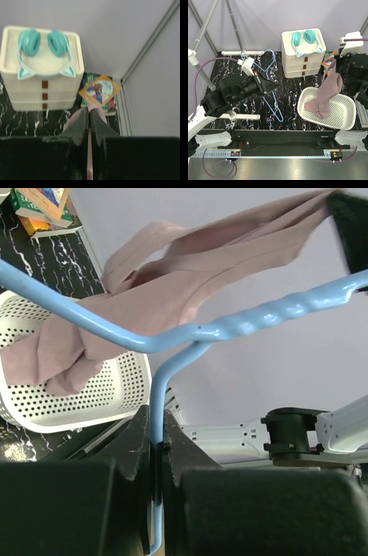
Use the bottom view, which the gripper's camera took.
1. Please verify whether the lens is less than 400 mm from point [68, 202]. Yes or no?
No
2. Please verify whether the lens is less than 300 mm from point [18, 433]. Yes or no?
No
3. Please verify whether the lens is less than 400 mm from point [51, 238]. Yes or no?
No
4. Please verify whether the lens is less than 2000 mm from point [97, 401]. Yes or no?
Yes
5. Please verify whether the lens is less than 1000 mm from point [87, 359]. Yes or no?
Yes
6. Please verify whether the lens is less than 38 mm from point [201, 464]. Yes or no?
No
7. please estimate depth for point [262, 336]
(in mm) No need to be exact. Answer in a sentence.
Point [262, 336] lies at roughly 763 mm from the camera.
8. how far is point [51, 238] from point [18, 433] in real life
(in mm) No need to be exact. Answer in a sentence.
The segment joining point [18, 433] and point [51, 238] has a length of 455 mm.
